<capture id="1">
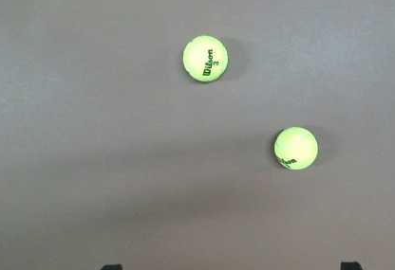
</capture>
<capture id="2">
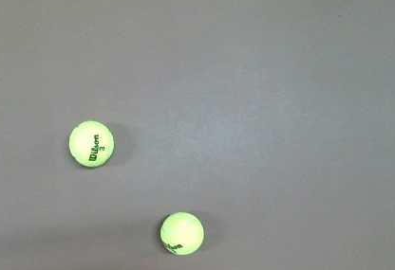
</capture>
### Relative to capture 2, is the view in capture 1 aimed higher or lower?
Lower

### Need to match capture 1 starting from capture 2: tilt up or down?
Down

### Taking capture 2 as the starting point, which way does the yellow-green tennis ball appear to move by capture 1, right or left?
Right

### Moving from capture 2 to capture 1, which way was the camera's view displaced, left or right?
Left

